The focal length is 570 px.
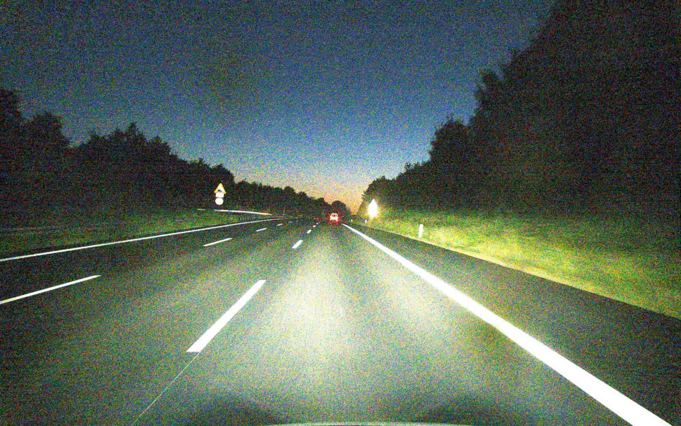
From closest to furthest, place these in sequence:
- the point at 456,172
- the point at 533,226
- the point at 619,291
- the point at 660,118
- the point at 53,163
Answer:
the point at 619,291 < the point at 660,118 < the point at 533,226 < the point at 456,172 < the point at 53,163

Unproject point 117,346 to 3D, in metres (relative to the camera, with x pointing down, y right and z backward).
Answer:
(1.46, -2.56, -6.40)

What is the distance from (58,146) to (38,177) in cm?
673

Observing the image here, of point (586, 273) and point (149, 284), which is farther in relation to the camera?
point (586, 273)

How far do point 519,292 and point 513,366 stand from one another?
5.62 metres

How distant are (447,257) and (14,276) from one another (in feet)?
42.5

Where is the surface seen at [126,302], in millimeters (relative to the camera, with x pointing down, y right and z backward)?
(1459, -3635, -9475)

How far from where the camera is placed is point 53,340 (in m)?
6.66

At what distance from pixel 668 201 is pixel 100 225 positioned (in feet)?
80.7

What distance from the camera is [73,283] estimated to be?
38.0ft

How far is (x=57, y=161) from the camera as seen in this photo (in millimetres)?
70861

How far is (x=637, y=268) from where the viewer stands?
476 inches

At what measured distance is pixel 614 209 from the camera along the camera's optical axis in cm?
1747

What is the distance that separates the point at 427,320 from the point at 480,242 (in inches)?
653

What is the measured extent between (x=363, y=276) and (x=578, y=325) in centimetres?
649

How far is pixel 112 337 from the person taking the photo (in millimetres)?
6906

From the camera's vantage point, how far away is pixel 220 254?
19469 mm

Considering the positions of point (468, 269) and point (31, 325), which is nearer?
point (31, 325)

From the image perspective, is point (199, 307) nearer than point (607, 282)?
Yes

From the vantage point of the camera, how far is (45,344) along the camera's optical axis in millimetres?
6492

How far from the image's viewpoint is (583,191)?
19.8 metres

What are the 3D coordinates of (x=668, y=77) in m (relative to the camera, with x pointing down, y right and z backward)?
(-4.76, 12.25, -21.75)

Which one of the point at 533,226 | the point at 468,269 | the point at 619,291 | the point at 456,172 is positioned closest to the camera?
the point at 619,291
